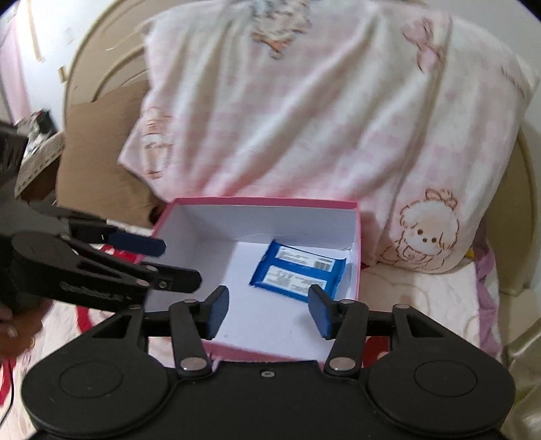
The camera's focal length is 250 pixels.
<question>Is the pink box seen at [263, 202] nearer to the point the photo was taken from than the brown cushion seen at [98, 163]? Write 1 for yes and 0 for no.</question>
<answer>1</answer>
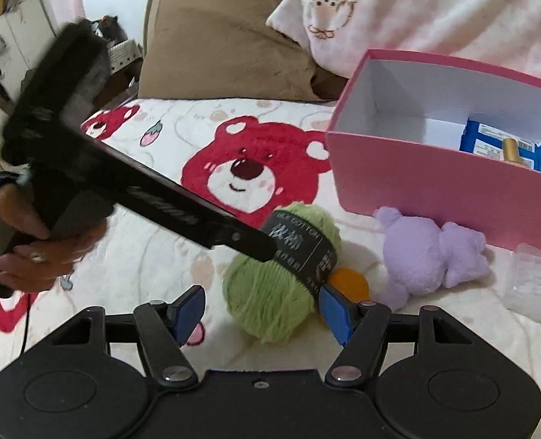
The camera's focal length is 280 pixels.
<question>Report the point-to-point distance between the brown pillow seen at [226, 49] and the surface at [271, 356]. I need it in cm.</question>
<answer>53.6</answer>
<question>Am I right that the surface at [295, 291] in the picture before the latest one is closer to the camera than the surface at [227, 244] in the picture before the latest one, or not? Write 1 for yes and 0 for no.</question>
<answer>1</answer>
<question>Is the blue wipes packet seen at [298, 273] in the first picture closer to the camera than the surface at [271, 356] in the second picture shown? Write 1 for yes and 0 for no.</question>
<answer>0</answer>
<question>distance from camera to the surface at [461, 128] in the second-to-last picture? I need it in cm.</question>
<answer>21.1</answer>
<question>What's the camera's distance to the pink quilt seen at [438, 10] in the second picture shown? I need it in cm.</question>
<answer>26.3</answer>
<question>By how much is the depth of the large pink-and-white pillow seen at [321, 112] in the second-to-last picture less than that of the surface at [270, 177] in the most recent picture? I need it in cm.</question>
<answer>7.7</answer>
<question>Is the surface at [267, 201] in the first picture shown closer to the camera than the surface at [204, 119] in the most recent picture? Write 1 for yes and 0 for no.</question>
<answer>1</answer>
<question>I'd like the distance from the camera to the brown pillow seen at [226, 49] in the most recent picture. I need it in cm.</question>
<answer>48.8</answer>
